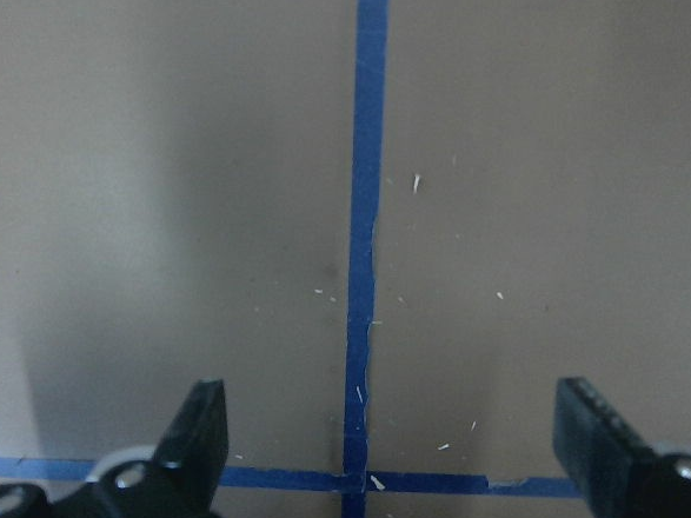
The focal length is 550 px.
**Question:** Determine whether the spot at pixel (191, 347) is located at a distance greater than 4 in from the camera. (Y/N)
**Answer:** Y

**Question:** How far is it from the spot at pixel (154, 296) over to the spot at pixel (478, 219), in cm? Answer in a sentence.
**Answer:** The spot at pixel (154, 296) and the spot at pixel (478, 219) are 12.4 cm apart.

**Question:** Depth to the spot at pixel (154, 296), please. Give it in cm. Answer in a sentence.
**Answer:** The estimated depth of the spot at pixel (154, 296) from the camera is 21.0 cm.

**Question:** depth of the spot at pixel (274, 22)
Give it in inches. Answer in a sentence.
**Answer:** In camera coordinates, the spot at pixel (274, 22) has a depth of 7.1 in.

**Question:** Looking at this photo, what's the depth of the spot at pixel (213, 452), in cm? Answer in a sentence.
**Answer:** Measured from the camera, the spot at pixel (213, 452) is 13.3 cm away.

